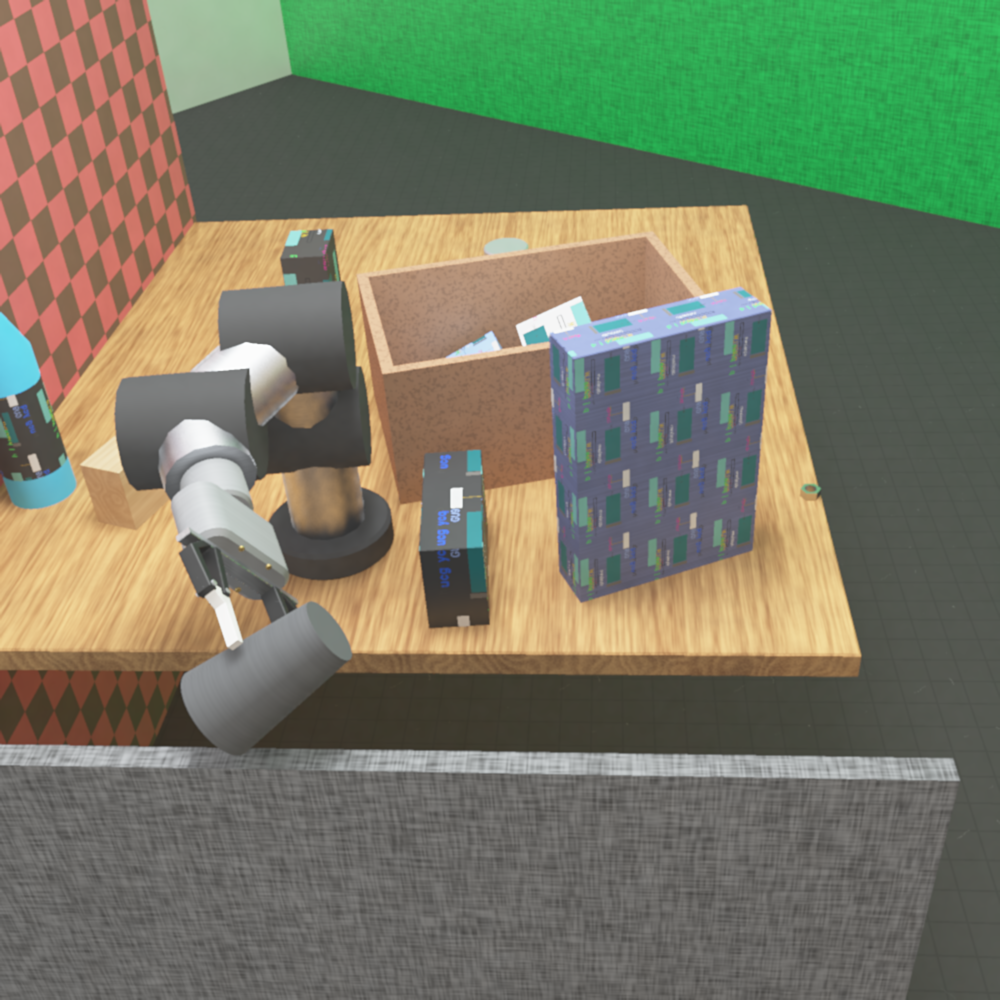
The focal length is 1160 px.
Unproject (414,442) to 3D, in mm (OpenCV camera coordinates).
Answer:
(-94, -63, 1278)

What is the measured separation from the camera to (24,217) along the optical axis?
146.5cm

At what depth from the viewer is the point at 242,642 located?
2.721 ft

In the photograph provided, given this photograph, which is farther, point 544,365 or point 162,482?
point 544,365

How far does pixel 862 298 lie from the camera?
2.967 metres

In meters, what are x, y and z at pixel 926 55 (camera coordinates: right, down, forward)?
(1.164, -1.213, 3.172)

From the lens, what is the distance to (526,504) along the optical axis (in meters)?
1.306

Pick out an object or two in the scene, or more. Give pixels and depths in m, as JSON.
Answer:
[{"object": "box", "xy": [657, 439], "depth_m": 1.085}]

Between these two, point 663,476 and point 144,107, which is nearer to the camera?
point 663,476

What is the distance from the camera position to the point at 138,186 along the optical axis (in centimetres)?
181.8

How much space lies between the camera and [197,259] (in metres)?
1.927

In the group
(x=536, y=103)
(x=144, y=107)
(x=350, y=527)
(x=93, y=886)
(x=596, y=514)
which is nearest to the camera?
(x=93, y=886)

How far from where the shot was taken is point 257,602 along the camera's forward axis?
119.6cm

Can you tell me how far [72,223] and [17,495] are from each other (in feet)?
1.466

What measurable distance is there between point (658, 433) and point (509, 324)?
46.9 cm

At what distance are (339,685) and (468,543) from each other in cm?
92.5

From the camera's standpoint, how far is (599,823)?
2.833ft

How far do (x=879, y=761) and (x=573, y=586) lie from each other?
0.409 m
